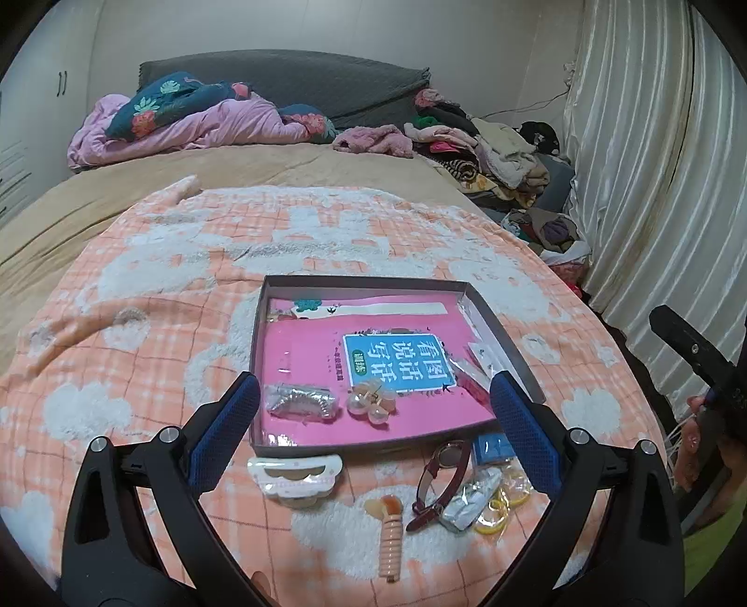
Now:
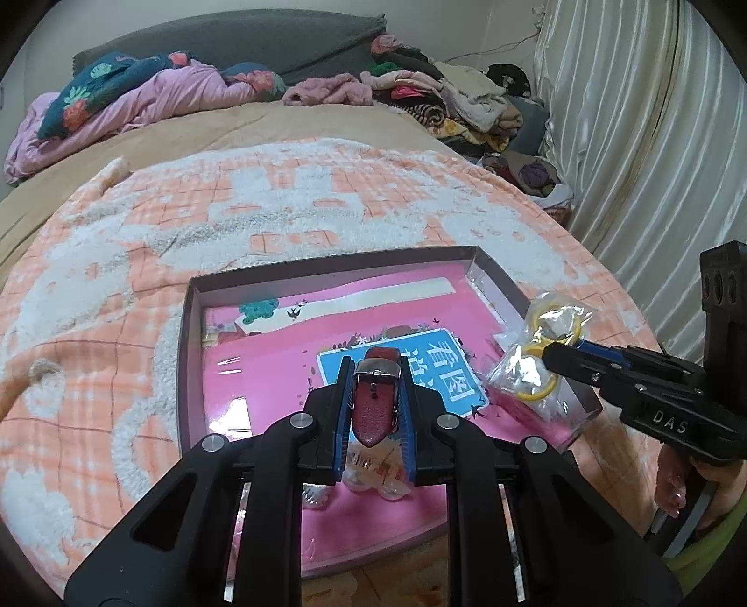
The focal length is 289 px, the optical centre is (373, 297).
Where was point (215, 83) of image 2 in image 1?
[274, 120]
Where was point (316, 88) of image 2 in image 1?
[363, 136]
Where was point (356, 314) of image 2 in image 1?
[373, 317]
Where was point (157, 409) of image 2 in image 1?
[228, 352]
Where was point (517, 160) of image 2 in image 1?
[541, 217]
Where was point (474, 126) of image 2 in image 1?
[503, 182]
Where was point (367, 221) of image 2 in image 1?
[391, 259]
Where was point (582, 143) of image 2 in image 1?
[603, 200]
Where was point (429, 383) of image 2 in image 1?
[414, 364]
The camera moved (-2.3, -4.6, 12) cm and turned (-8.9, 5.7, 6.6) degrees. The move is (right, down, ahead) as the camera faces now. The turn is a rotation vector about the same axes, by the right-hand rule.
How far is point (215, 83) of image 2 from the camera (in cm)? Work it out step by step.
Same point in image 1: (274, 120)
Lens distortion: too large to triangulate
Depth ~ 84.8 cm
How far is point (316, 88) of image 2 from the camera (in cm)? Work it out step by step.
Same point in image 1: (363, 136)
Lens distortion: too large to triangulate
Depth ~ 105.0 cm
